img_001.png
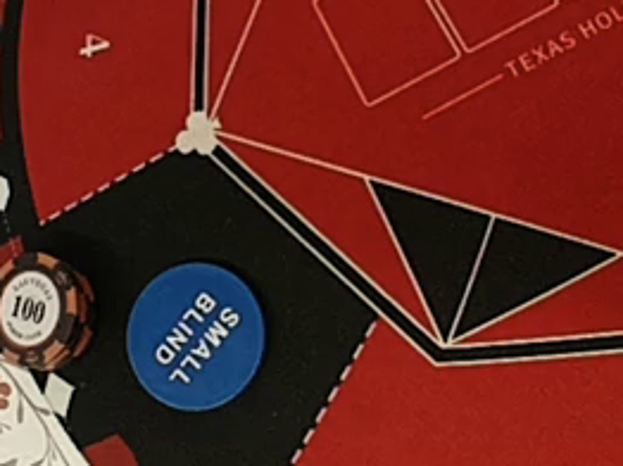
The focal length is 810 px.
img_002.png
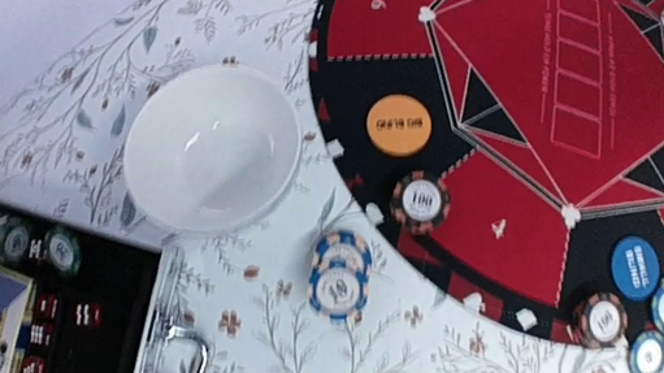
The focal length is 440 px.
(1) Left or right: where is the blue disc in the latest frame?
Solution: right
